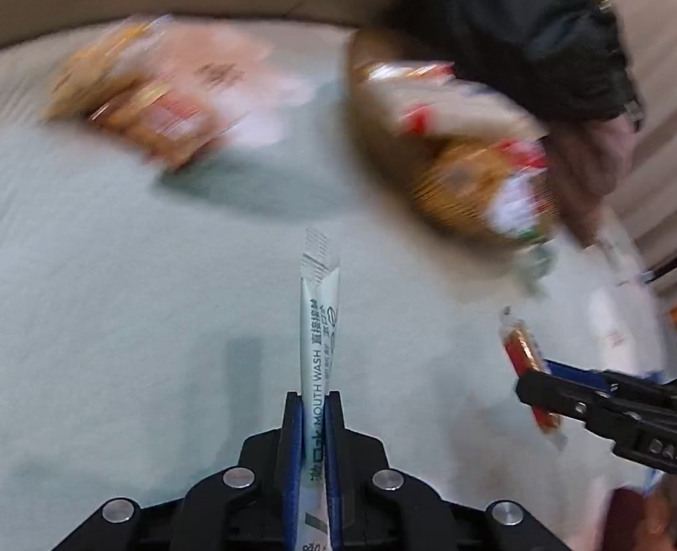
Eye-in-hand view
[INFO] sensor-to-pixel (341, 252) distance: 26 centimeters.
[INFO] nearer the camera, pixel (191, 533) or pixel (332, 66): Pixel (191, 533).
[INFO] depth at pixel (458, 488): 21 centimeters.
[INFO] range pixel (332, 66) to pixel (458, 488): 44 centimeters.
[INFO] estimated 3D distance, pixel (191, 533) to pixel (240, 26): 45 centimeters.
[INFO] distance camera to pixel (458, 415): 25 centimeters.
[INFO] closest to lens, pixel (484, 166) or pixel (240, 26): Pixel (484, 166).
